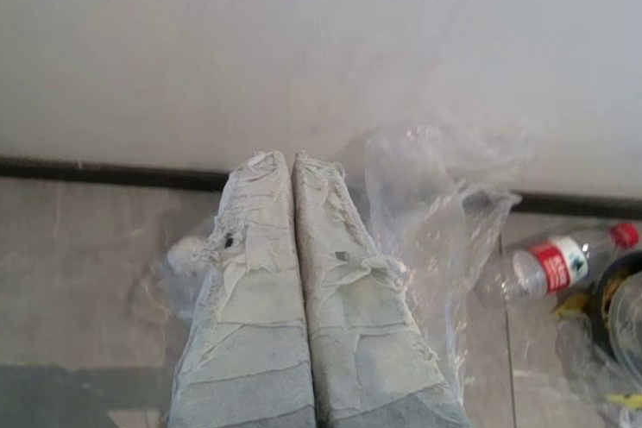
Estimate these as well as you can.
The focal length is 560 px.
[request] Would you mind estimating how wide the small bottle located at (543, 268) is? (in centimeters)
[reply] About 6.2 centimeters, judging by the image.
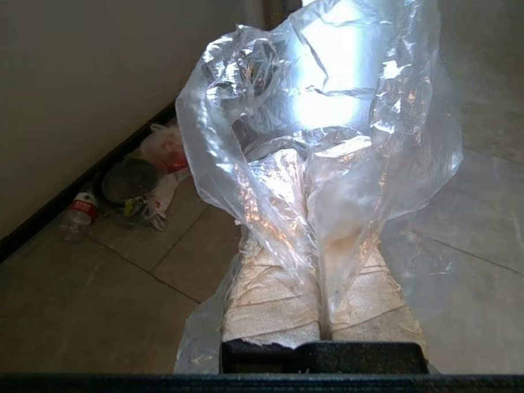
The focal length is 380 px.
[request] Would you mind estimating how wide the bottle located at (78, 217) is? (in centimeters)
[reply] About 7.2 centimeters, judging by the image.
